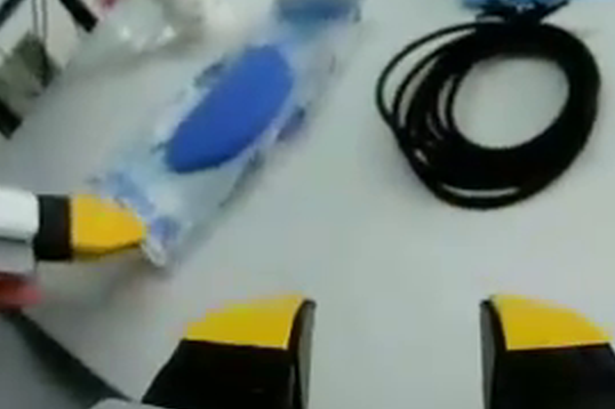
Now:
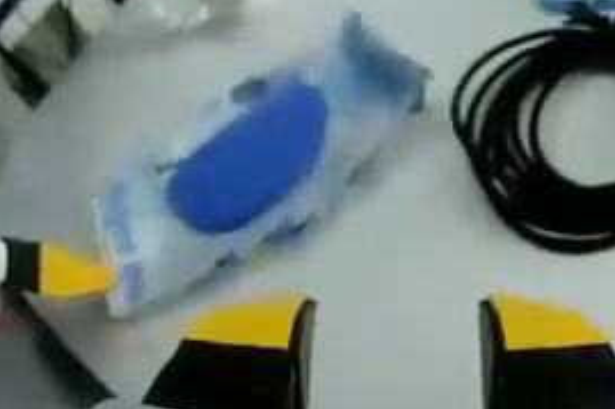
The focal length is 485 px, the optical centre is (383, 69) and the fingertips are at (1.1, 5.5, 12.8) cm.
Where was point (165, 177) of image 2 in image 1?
[159, 155]
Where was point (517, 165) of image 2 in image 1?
[435, 137]
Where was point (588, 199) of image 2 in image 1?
[494, 159]
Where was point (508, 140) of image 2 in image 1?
[428, 118]
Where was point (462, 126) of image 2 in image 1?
[388, 112]
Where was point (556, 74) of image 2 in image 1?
[473, 60]
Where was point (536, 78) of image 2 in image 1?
[456, 66]
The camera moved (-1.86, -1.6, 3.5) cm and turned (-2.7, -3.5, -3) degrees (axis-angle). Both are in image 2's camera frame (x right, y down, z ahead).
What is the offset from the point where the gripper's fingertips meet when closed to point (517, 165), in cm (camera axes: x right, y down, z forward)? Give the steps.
In image 1: (435, 137)
Lens distortion: too large to triangulate
Estimated depth ~ 19.1 cm
Right of the camera ~ 5.5 cm
Down from the camera ~ 4.0 cm
Offset = (right, down, depth) - fingertips = (5.5, 4.0, 19.1) - (1.1, 5.5, 12.8) = (4.4, -1.5, 6.3) cm
Between the fingers? no
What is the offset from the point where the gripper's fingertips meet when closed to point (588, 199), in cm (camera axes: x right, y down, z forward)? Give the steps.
In image 1: (494, 159)
Lens distortion: too large to triangulate
Estimated depth ~ 16.7 cm
Right of the camera ~ 7.7 cm
Down from the camera ~ 4.9 cm
Offset = (right, down, depth) - fingertips = (7.7, 4.9, 16.7) - (1.1, 5.5, 12.8) = (6.6, -0.6, 3.9) cm
Between the fingers? no
